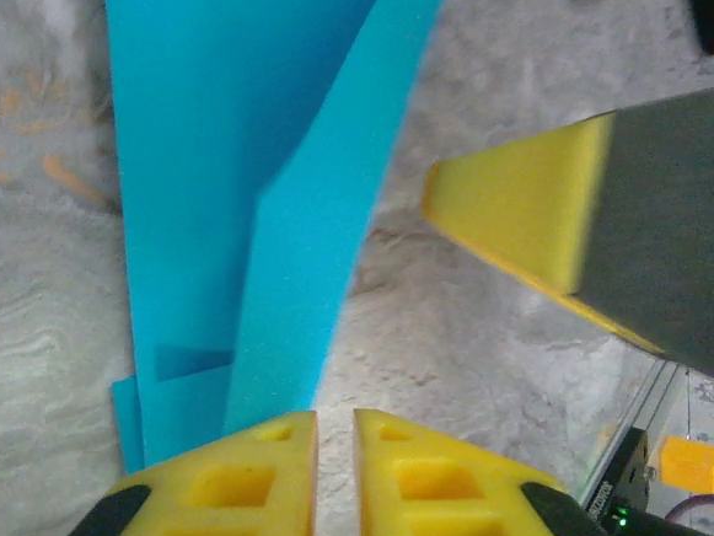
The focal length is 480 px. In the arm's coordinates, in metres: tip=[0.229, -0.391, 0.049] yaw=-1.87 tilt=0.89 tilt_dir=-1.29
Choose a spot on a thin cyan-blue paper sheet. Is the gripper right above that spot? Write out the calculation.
Thin cyan-blue paper sheet: pixel (264, 75)
Going straight down, the gripper lands at: (235, 400)
Gap right in the picture ~ 0.003 m
Gap up in the picture ~ 0.076 m
Picture right, in the arm's axes = (cos(yaw), sin(yaw)) = (cos(-1.87), sin(-1.87)) = (-0.295, -0.956)
Picture up, in the arm's axes = (-sin(yaw), cos(yaw)) = (0.956, -0.295)
Move = gap right * picture right + gap up * picture up = 0.003 * (-0.295, -0.956) + 0.076 * (0.956, -0.295) = (0.072, -0.025) m
New position = tip + move = (0.229, -0.391) + (0.072, -0.025) = (0.301, -0.416) m
Length of the move = sqrt(0.072**2 + (-0.025)**2) = 0.076 m
Lined up (within 0.02 m)? 0.076 >= 0.02, so no
